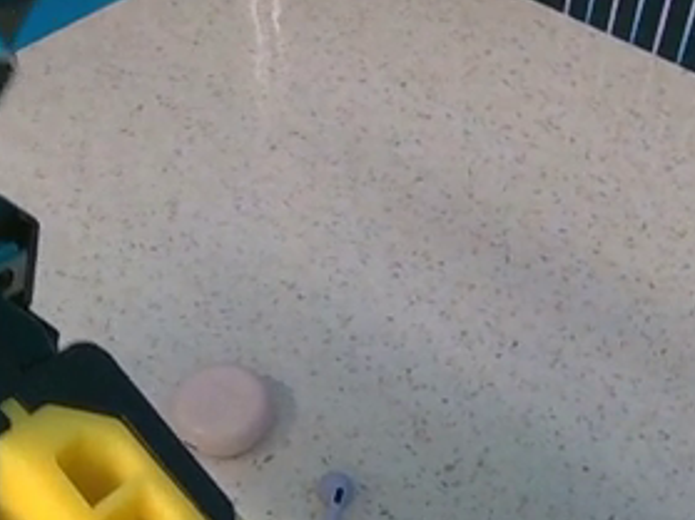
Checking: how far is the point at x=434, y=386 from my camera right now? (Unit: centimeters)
48.8
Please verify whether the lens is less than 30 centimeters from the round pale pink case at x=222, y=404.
Nope
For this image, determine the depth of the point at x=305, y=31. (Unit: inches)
28.4
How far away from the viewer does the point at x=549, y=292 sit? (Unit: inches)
21.0
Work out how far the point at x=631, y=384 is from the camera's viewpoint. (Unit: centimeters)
48.8
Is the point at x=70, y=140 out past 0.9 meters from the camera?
Nope
